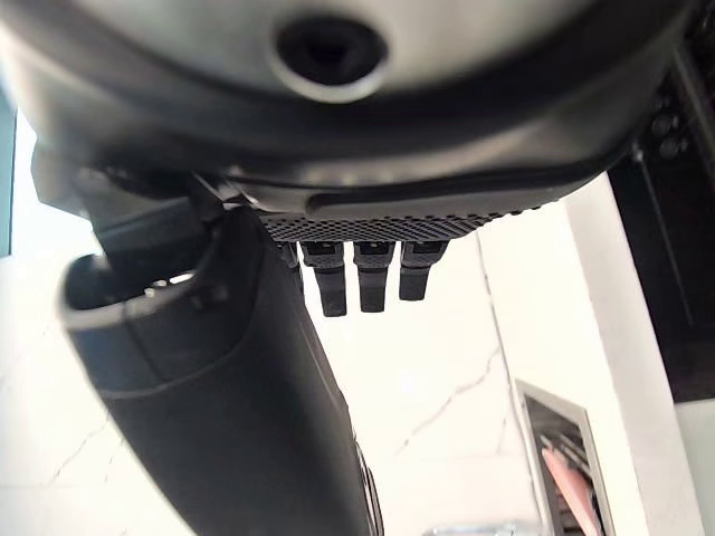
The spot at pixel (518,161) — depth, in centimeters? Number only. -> 5.7
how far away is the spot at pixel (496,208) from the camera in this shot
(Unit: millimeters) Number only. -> 71
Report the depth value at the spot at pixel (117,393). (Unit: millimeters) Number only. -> 50
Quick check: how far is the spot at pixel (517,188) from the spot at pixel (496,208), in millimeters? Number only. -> 9
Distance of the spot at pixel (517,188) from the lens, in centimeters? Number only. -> 6.2
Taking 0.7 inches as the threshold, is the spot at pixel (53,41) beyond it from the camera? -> yes
